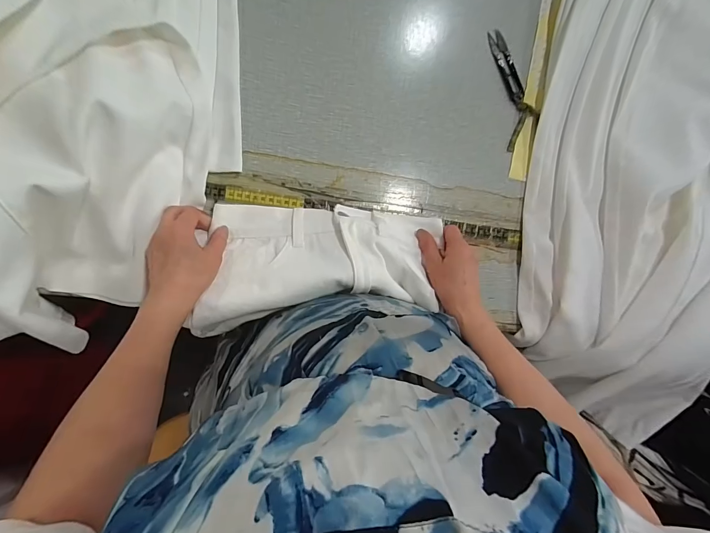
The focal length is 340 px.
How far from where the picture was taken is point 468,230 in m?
0.484

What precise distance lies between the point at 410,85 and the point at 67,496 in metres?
0.542

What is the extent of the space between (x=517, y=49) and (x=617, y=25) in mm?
127

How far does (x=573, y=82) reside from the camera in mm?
469

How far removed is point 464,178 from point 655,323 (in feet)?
1.074

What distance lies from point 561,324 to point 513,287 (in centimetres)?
8.1

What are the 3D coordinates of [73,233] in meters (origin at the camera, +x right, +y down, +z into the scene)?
(-0.300, -0.035, 0.360)

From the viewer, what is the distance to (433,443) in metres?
0.172

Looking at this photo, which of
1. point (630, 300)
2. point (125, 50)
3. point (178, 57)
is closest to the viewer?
point (125, 50)

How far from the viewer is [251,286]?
0.375 meters

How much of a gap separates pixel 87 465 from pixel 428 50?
1.865 feet

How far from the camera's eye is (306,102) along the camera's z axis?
17.43 inches

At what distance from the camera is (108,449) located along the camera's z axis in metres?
0.261

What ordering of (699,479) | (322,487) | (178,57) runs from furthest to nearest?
(699,479)
(178,57)
(322,487)

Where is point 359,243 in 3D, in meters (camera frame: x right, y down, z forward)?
(0.005, -0.027, 0.397)

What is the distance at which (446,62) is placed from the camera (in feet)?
1.521

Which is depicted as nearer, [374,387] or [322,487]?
[322,487]

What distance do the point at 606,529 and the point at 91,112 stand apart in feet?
1.518

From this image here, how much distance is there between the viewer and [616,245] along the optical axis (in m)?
0.457

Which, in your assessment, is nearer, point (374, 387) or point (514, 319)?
point (374, 387)

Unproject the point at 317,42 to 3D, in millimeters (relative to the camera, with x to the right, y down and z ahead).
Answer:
(-49, -291, 440)

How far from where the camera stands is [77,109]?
30.3cm

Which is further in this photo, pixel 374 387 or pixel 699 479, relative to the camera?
pixel 699 479
